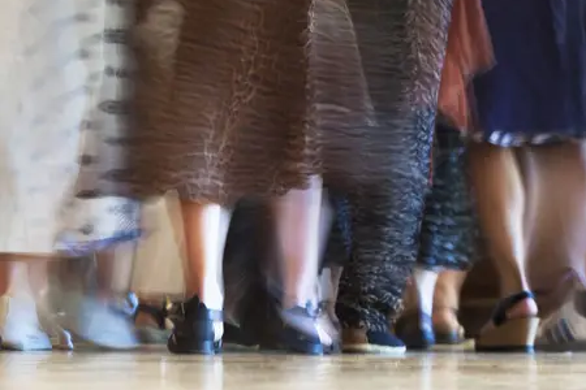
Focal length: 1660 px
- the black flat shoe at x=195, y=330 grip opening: 0.10 metres.
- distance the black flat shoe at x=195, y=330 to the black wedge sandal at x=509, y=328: 0.75 metres.
